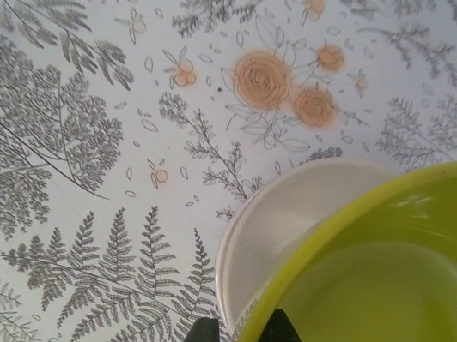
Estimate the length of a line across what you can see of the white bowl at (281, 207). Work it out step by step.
Actual span ~ 12.4 cm
Opposite edges: (217, 286), (352, 158)
Span in the image = sqrt((352 - 217)**2 + (286 - 158)**2) = 186 px
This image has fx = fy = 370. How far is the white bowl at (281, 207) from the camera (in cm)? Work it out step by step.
Depth = focal length * actual span / span in the image = 370 * 12.4 / 186 = 24.7 cm
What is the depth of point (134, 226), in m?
0.224
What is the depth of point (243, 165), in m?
0.242
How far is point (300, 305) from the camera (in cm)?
13.4
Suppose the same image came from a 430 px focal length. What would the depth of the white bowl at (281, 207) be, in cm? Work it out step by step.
Depth = focal length * actual span / span in the image = 430 * 12.4 / 186 = 28.7 cm
